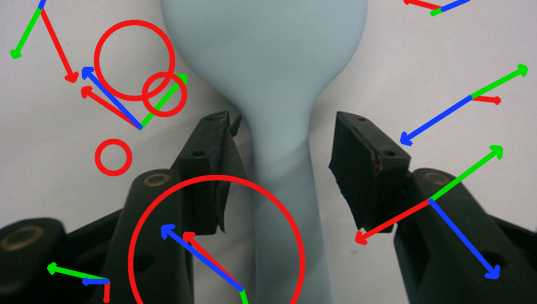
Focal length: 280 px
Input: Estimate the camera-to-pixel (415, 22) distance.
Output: Approx. 13.2 cm
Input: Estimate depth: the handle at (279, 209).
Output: Approx. 9.2 cm
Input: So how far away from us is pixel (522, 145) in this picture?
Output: Approx. 13.2 cm
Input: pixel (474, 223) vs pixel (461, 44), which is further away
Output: Pixel (461, 44)
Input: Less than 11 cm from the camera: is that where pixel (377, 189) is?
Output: Yep
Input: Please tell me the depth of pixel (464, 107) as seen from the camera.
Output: Approx. 13.1 cm
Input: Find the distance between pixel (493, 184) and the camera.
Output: Approx. 12.9 cm
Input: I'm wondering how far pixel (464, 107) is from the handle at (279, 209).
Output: Approx. 10.7 cm
